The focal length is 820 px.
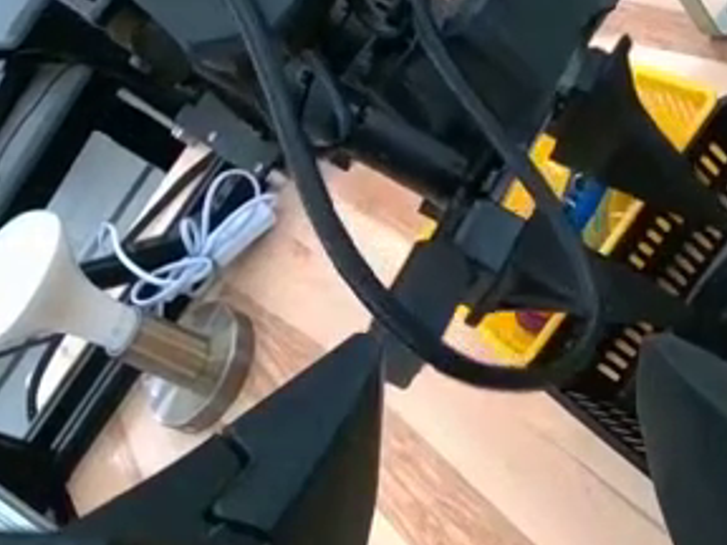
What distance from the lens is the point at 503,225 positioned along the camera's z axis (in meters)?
0.259

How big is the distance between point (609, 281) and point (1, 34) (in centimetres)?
99.6

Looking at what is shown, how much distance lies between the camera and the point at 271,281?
638 millimetres

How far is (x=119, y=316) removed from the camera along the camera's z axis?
1.882ft

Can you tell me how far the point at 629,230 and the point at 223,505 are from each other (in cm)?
32.5

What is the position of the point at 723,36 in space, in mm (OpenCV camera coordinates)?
(200, -131, 434)

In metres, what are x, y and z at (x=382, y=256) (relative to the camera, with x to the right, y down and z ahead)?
(0.014, -0.012, 0.560)

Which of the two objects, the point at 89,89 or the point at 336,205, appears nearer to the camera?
the point at 336,205

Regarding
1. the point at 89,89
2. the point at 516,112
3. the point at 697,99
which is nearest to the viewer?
the point at 516,112

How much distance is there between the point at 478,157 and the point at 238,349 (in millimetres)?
369

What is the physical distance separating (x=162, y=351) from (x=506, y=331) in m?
0.286

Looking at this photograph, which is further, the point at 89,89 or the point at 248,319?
the point at 89,89

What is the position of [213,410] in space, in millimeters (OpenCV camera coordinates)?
(-105, 97, 602)

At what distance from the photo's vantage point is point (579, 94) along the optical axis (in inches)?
11.54

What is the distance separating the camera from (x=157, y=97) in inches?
40.19

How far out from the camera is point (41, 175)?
1001mm

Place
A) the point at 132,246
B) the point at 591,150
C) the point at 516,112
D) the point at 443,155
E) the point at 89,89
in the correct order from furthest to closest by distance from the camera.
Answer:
the point at 89,89
the point at 132,246
the point at 591,150
the point at 443,155
the point at 516,112

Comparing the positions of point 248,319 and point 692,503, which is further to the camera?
point 248,319

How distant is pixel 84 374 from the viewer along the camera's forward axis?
2.423 ft

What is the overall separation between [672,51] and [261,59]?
0.331 m

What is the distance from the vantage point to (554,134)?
31.7 centimetres

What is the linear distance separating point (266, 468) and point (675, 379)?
0.048 metres

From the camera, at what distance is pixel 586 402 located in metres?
0.352
